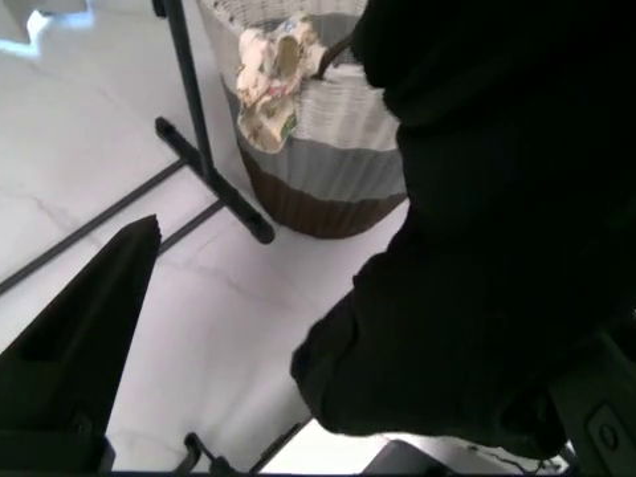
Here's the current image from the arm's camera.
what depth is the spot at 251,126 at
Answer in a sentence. It's roughly 22.7 inches from the lens.
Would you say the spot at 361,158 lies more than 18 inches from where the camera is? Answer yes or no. yes
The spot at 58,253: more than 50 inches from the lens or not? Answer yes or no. no
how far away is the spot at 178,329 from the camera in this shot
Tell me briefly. About 32.5 inches from the camera.
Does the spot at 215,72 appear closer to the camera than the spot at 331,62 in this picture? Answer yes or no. no
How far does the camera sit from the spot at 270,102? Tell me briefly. 21.4 inches, roughly.
